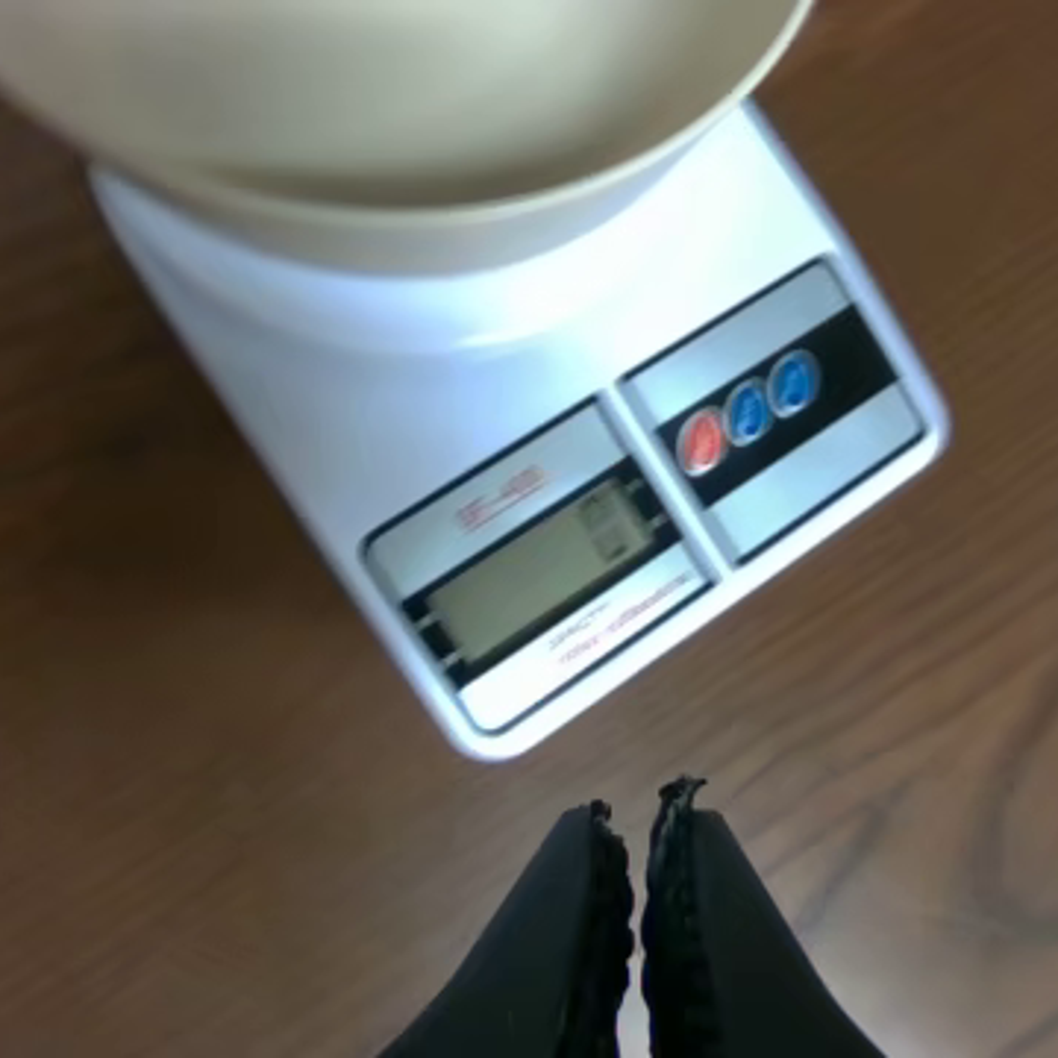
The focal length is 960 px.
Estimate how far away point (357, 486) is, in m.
0.22
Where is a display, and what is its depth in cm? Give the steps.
Pixel: (589, 539)
Opposite edges: (448, 629), (633, 510)
Size in pixels = √((633 - 448)² + (629 - 510)²) = 220 px
Real size ≈ 5.2 cm
Distance from the camera = focal length · real size / size in pixels = 960 · 5.2 / 220 = 22.7 cm
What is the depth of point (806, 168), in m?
0.28
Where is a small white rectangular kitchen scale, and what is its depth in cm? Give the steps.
Pixel: (556, 486)
Opposite edges: (279, 482), (784, 152)
Size in pixels = √((784 - 279)² + (482 - 152)²) = 603 px
Real size ≈ 15.1 cm
Distance from the camera = focal length · real size / size in pixels = 960 · 15.1 / 603 = 24.0 cm
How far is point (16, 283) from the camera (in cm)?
23.1
